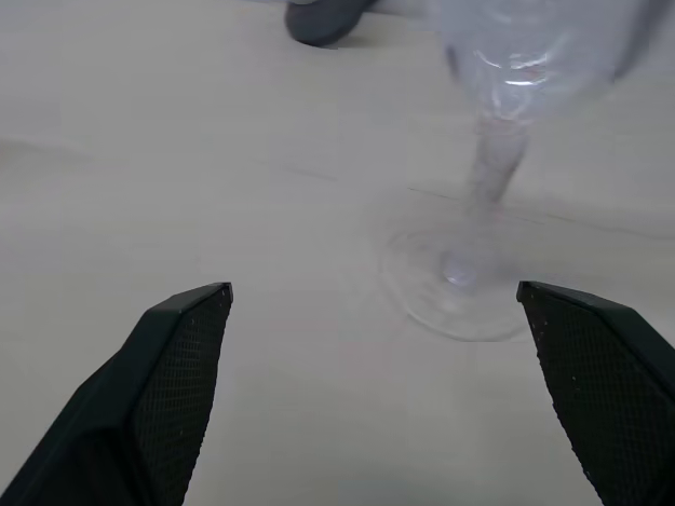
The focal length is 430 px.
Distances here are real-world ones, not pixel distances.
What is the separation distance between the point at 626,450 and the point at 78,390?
8.4 centimetres

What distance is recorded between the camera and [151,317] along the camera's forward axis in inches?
2.87

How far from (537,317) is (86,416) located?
0.089m

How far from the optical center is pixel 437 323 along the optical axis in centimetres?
19.9

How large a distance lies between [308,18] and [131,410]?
0.446 metres

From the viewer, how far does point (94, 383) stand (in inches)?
2.38

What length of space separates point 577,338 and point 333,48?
1.429 ft

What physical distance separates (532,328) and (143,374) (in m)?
0.083

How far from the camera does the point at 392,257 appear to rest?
0.228 m

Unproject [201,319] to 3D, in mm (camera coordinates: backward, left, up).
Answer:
(-82, 26, -13)

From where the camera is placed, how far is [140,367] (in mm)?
62

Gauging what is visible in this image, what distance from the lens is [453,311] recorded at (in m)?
0.205

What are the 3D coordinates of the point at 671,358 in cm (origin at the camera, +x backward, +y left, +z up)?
(-6.6, -5.2, -1.7)

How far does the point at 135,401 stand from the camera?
0.057 metres

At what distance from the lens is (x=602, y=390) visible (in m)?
0.072

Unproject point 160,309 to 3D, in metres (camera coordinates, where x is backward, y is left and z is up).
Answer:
(-0.075, 0.032, -0.010)

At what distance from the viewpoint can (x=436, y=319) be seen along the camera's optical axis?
0.658ft
